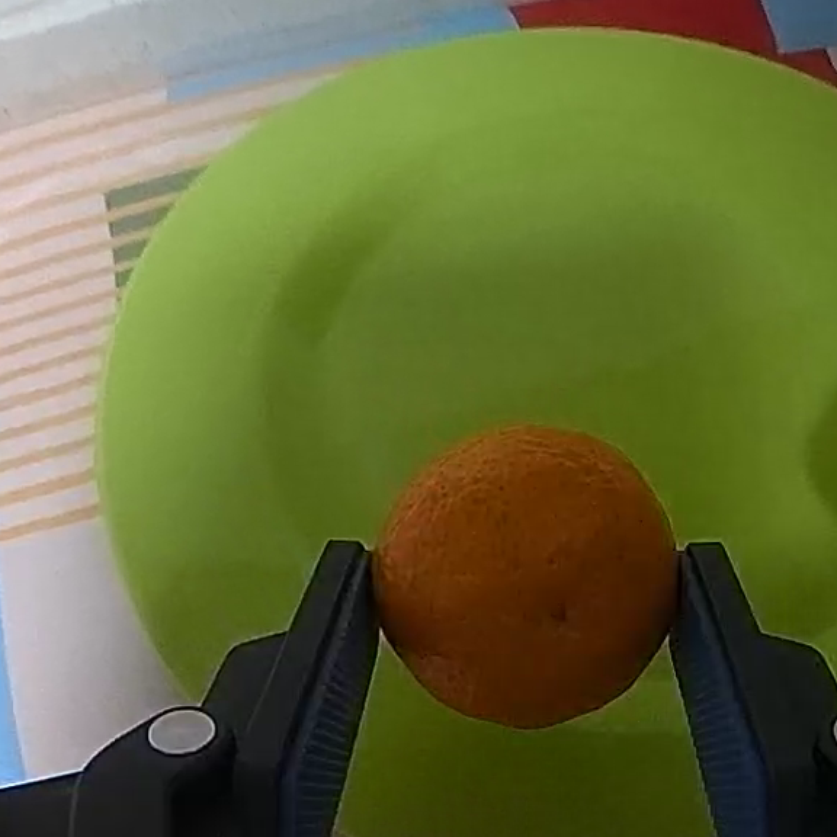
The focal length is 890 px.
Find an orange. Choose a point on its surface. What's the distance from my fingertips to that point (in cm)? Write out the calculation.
Where the fingertips would meet: at (521, 571), depth ≈ 13.1 cm
Orange: at (529, 555), depth ≈ 10.1 cm
Ahead = object depth - fingertip depth = 10.1 - 13.1 = -3.0 cm
Right of the fingertips ≈ 0.1 cm
Down from the fingertips ≈ -1.0 cm
Straight-line distance = sqrt(ahead^2 + right^2 + down^2) = sqrt((-3.0)^2 + 0.1^2 + (-1.0)^2) = 3.2 cm
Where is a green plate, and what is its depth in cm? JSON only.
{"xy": [682, 253], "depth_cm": 21.4}
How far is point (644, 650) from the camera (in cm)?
10.5
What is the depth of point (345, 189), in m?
0.21
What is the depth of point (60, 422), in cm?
18.2
